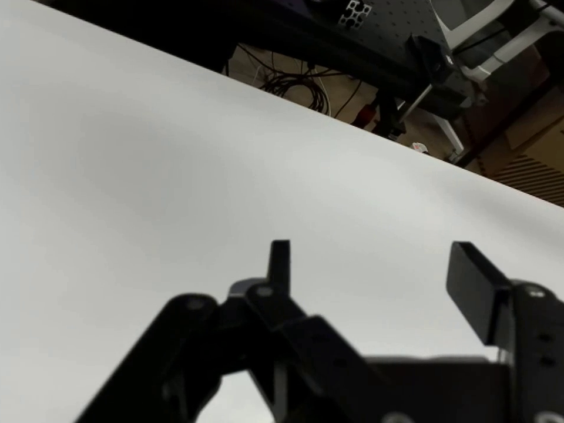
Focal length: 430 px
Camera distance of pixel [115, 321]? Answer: 25.0 cm
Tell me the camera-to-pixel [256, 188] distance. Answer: 35.9 cm
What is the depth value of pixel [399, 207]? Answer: 43.0 cm
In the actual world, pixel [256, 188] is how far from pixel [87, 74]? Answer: 16.2 cm
